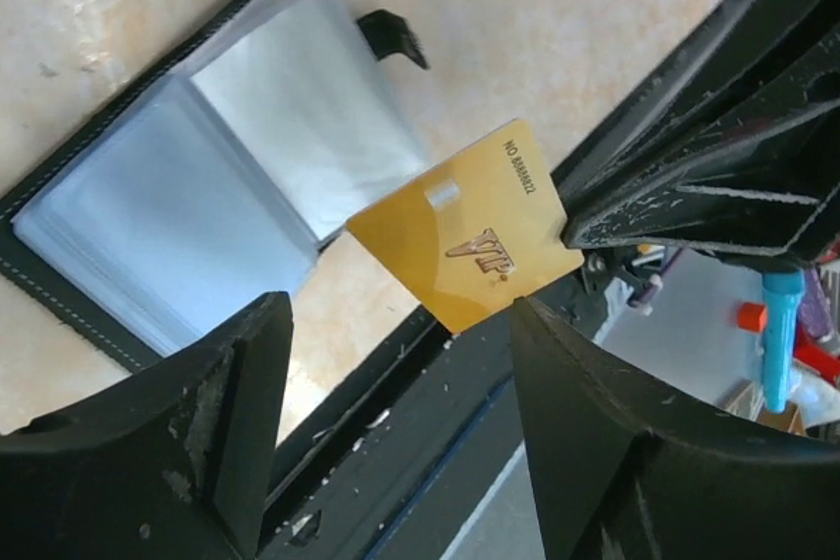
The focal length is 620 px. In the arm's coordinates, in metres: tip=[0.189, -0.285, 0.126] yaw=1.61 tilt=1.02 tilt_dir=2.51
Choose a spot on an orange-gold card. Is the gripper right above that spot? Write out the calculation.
Orange-gold card: at (459, 232)
Where the gripper would land: (196, 259)
Offset right in the picture ≈ 0.033 m
Offset up in the picture ≈ 0.016 m
Picture right, in the arm's axes = (cos(yaw), sin(yaw)) = (cos(1.61), sin(1.61)) = (-0.039, 0.999)
Picture up, in the arm's axes = (-sin(yaw), cos(yaw)) = (-0.999, -0.039)
Move = offset right × picture right + offset up × picture up = 0.033 × (-0.039, 0.999) + 0.016 × (-0.999, -0.039) = (-0.017, 0.032) m
New position = tip + move = (0.189, -0.285) + (-0.017, 0.032) = (0.172, -0.253) m
Length of the move = √((-0.017)² + 0.032²) = 0.036 m
Lined up (within 0.02 m)? 0.036 ≥ 0.02, so no
